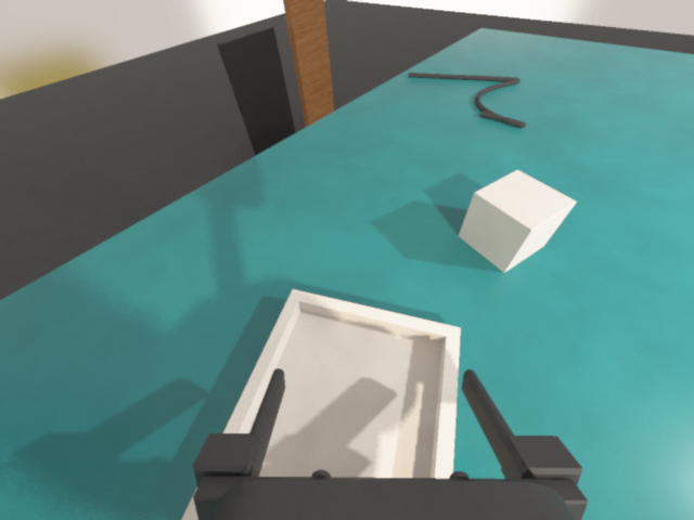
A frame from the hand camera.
- the point at [124, 337] depth from viewpoint: 0.167 m
- distance from camera to the point at [384, 353]: 0.149 m
- the tray at [355, 392] distance from lens: 0.138 m
